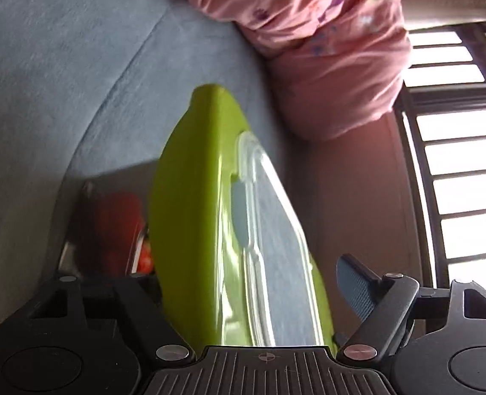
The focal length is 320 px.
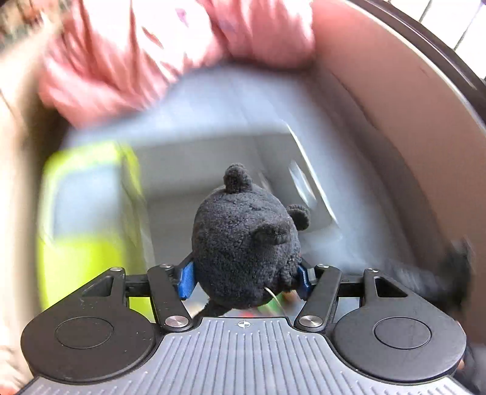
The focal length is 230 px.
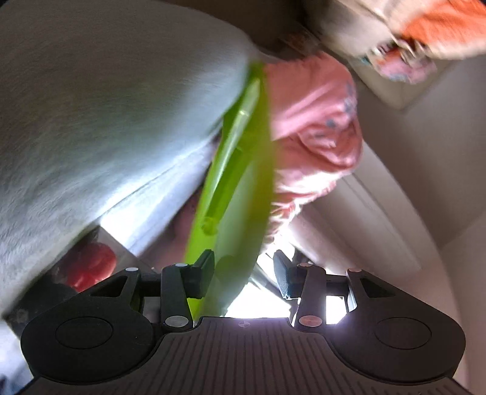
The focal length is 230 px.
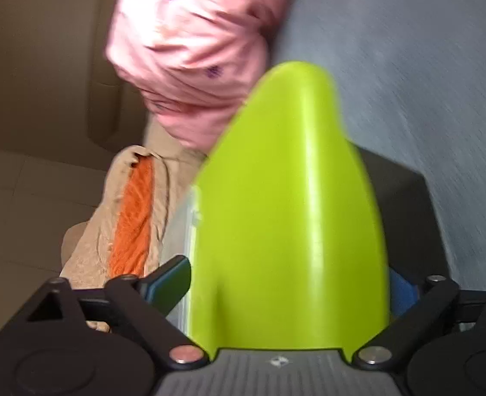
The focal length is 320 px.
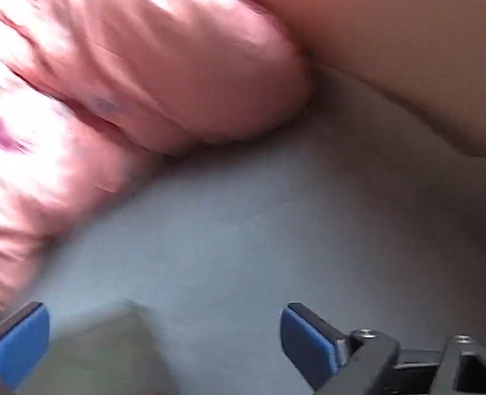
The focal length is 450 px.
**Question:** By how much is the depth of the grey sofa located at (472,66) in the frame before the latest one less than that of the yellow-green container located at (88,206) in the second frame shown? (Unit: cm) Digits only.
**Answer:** 20.0

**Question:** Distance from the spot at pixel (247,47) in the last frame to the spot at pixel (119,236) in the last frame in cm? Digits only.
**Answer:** 31.9

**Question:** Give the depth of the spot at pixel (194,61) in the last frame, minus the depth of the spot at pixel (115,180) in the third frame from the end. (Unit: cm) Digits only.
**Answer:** 40.7

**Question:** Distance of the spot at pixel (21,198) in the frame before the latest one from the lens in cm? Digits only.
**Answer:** 288.8

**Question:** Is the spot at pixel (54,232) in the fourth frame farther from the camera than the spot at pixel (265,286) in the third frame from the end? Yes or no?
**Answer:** Yes

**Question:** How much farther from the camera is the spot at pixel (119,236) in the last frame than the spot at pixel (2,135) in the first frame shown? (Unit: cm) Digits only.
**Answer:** 44.5

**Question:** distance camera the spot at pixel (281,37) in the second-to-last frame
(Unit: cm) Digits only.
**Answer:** 53.5

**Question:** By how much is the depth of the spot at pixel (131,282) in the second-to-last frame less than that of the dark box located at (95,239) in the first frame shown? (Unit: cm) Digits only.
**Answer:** 16.3

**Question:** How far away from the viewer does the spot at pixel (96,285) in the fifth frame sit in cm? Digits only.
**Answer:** 54.9

